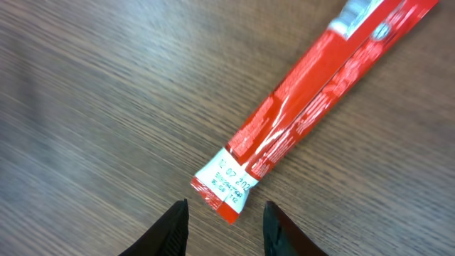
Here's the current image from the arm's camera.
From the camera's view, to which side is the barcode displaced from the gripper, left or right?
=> right
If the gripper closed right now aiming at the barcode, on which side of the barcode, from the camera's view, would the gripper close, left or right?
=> left
